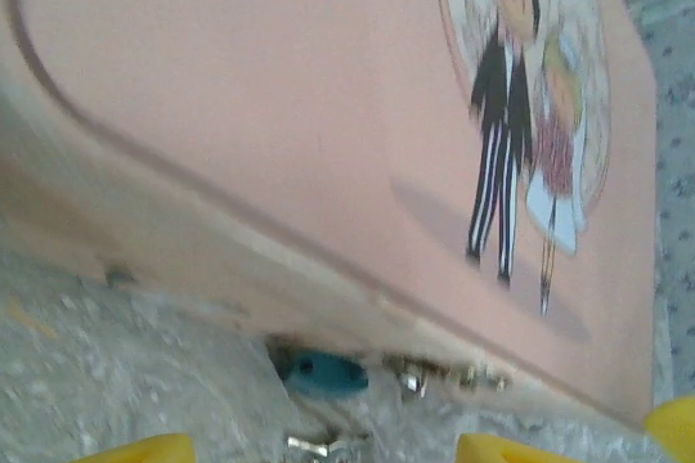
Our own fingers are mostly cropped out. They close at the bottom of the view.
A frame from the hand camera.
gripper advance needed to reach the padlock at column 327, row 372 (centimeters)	7.2
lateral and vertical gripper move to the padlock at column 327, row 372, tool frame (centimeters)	right 0.1, down 3.3
